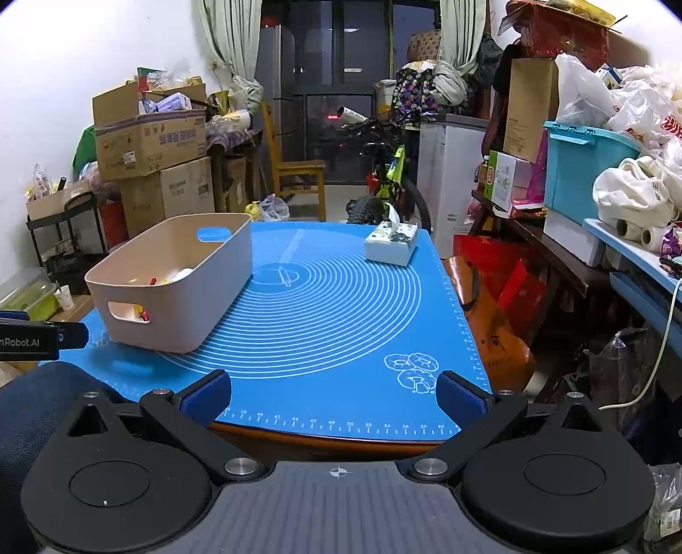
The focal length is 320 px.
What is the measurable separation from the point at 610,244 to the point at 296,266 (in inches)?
25.13

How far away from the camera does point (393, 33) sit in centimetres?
259.5

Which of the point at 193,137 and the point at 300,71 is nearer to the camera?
the point at 193,137

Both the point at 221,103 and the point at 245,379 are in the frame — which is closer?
the point at 245,379

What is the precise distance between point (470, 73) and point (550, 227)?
4.983 feet

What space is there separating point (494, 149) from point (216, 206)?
1.362 metres

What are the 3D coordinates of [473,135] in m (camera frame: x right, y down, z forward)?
(0.672, -0.736, 1.441)

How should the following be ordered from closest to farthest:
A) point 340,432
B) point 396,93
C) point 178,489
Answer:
point 178,489 < point 340,432 < point 396,93

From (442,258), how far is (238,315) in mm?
1499

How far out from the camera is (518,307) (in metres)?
0.934

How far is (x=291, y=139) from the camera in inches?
121.51

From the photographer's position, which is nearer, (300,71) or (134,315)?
(134,315)

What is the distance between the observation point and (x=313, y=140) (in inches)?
127.52

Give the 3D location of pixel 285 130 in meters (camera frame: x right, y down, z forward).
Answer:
(-0.516, -1.381, 2.766)

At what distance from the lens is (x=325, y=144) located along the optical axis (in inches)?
128.45

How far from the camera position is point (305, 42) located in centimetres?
269.7

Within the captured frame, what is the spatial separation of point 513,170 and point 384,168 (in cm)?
50.0

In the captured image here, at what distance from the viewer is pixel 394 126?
4.901ft

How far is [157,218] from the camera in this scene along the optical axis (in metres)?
1.121

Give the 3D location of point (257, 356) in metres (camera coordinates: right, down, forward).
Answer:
(-0.110, 0.103, 0.402)

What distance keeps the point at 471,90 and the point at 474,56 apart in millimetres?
275

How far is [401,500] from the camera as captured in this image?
46 mm

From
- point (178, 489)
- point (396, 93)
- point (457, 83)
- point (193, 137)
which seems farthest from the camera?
point (396, 93)
